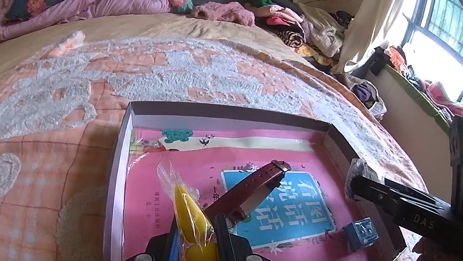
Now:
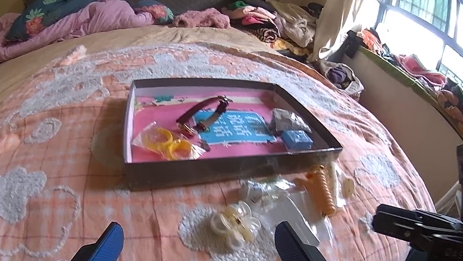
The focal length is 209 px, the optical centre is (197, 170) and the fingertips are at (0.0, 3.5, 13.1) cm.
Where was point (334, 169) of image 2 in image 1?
out of view
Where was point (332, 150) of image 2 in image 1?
[397, 257]
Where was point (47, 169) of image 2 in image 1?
out of view
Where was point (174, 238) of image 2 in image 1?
out of view
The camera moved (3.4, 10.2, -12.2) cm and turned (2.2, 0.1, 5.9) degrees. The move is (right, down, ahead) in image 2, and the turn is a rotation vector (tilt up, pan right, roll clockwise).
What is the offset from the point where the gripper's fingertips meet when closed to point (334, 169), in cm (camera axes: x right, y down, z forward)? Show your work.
Same point in image 1: out of view, so can't triangulate
Depth by eye ≈ 24.3 cm
Right of the camera ≈ 18.9 cm
Down from the camera ≈ -0.2 cm
From the fingertips = (right, down, depth) - fingertips = (18.9, -0.2, 24.3) - (0.0, 3.5, 13.1) = (18.9, -3.7, 11.2) cm
Between the fingers? no
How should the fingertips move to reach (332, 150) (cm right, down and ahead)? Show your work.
Same point in image 1: (397, 257)
Lens distortion: too large to triangulate
Depth by eye ≈ 24.7 cm
Right of the camera ≈ 18.9 cm
Down from the camera ≈ -2.8 cm
From the fingertips = (right, down, depth) - fingertips = (18.9, -2.8, 24.7) - (0.0, 3.5, 13.1) = (18.9, -6.3, 11.6) cm
Between the fingers? no
